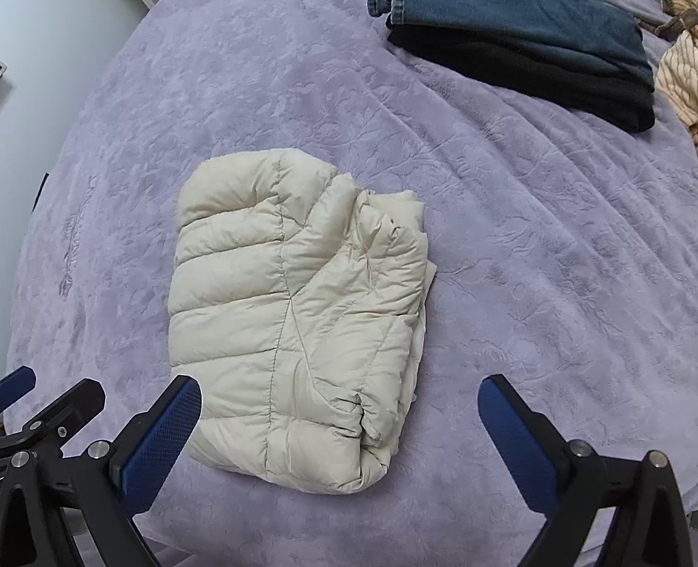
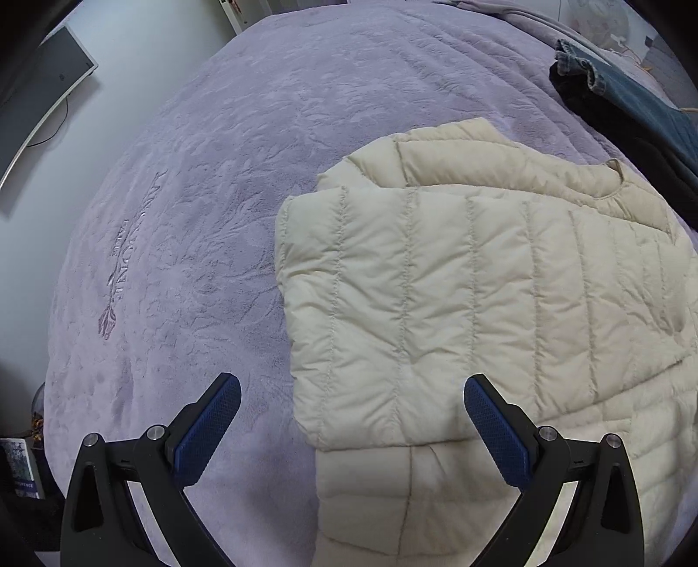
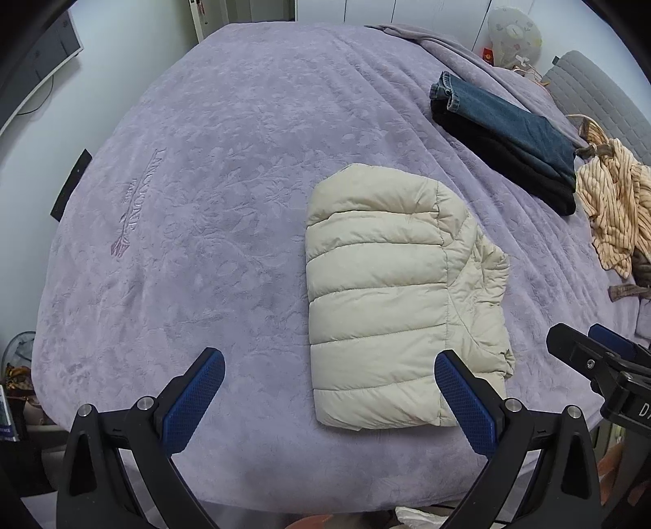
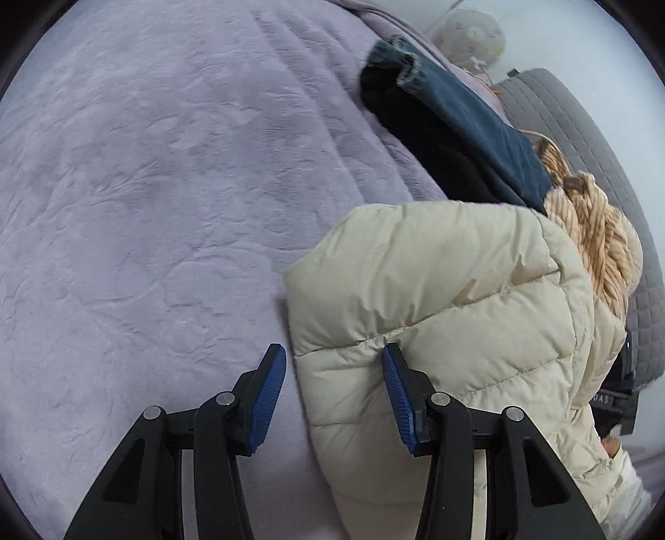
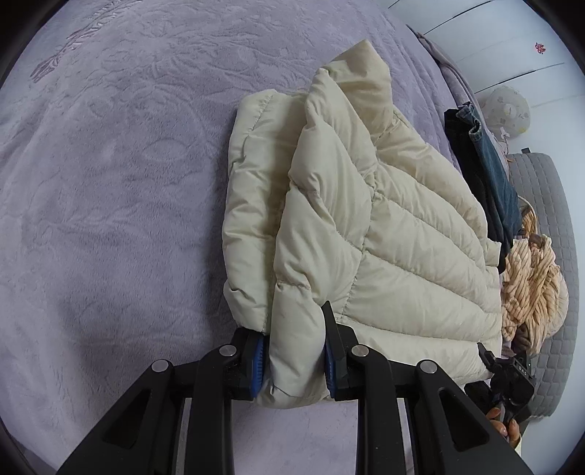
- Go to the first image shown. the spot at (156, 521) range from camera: 28.7 centimetres.
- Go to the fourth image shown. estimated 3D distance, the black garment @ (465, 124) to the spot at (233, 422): 36.4 centimetres.
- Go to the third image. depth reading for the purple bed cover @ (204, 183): 36.6 centimetres.
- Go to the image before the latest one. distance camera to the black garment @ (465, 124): 24.9 centimetres.
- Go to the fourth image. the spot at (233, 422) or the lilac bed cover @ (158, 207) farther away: The lilac bed cover @ (158, 207).
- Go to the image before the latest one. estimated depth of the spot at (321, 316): 11.9 centimetres.
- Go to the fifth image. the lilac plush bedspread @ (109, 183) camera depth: 9.9 centimetres.
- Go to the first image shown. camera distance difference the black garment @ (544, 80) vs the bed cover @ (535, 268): 4.3 centimetres.
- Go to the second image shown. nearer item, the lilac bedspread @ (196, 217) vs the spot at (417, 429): The spot at (417, 429).
